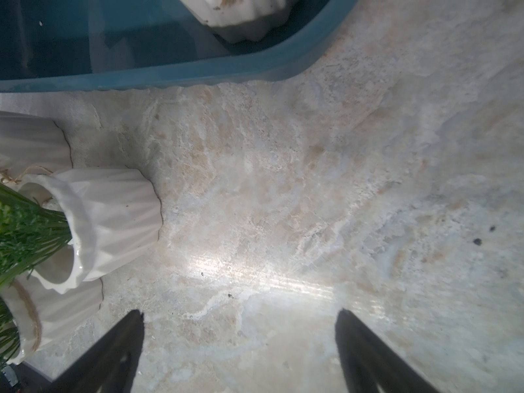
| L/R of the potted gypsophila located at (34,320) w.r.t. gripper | Left |
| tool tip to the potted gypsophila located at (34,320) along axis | 80 mm |
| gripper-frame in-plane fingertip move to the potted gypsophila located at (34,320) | 208 mm to the left, 111 mm down |
